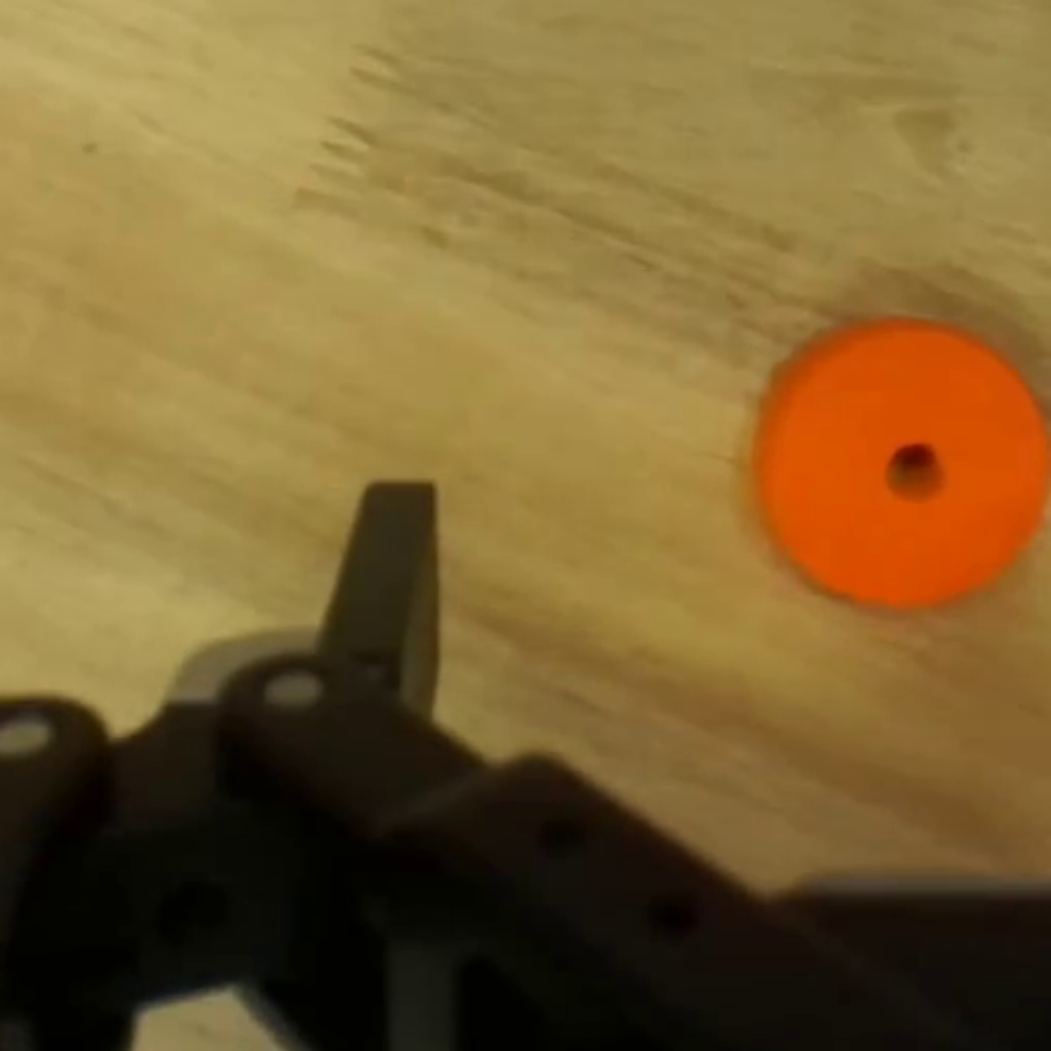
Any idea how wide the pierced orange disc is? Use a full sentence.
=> For the pierced orange disc, the width is 0.038 m.
